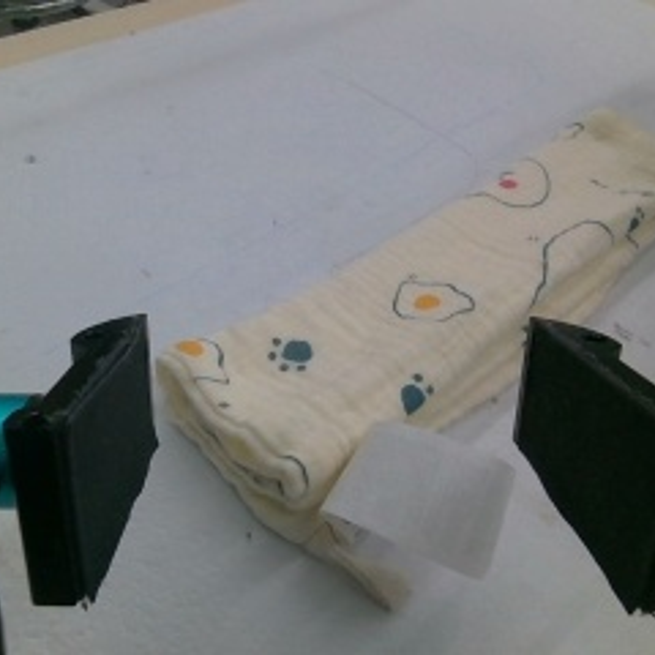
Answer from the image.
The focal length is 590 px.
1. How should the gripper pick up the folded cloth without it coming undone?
Pinch across the folded layers together and lift slowly so they don't slip apart.
2. Who is nearer to the camera, the white tag at pixel 418,498 or the cloth at pixel 438,315?
The white tag.
3. What's the grasp width for the white tag at pixel 418,498?
4.1 centimetres.
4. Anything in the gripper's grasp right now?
nothing, jaws are open
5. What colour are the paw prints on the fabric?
The paw prints are a dark blue-grey.
